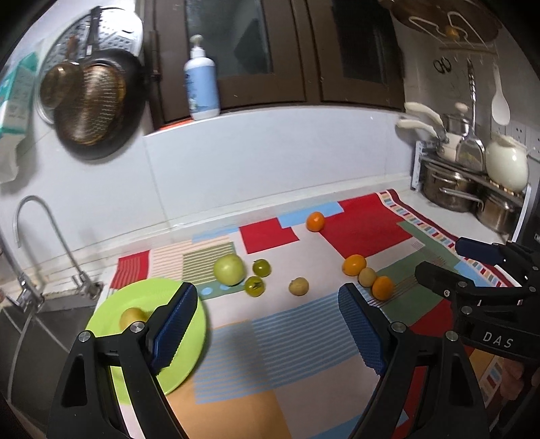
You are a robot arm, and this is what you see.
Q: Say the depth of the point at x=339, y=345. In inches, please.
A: approximately 8.2 in
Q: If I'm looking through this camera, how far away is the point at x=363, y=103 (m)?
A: approximately 0.475 m
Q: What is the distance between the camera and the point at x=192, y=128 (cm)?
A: approximately 34.5 cm
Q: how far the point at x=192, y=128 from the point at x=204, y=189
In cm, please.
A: approximately 12.8 cm
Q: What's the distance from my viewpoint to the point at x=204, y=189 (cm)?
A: approximately 41.1 cm
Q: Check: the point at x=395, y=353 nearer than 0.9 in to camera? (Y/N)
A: N
